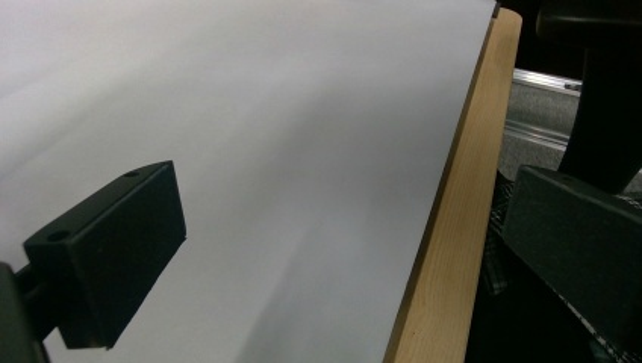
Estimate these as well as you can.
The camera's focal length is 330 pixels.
[INFO] farther one between the spot at pixel column 200, row 271 and the spot at pixel column 344, row 126: The spot at pixel column 344, row 126.
[INFO] distance from the spot at pixel column 509, row 32 to the spot at pixel column 344, row 126: 0.255 metres.
[INFO] Euclidean distance the spot at pixel column 220, row 282 to the spot at pixel column 214, row 117: 0.121 metres.
[INFO] estimated depth of the spot at pixel column 214, row 117: 0.224 metres.
[INFO] the spot at pixel column 509, row 32 camera depth: 0.347 metres.
[INFO] 3D distance between the spot at pixel column 532, row 155 and the spot at pixel column 250, row 191: 1.060 metres.
[INFO] farther from camera (the spot at pixel column 250, row 191 vs the spot at pixel column 532, row 155): The spot at pixel column 532, row 155.
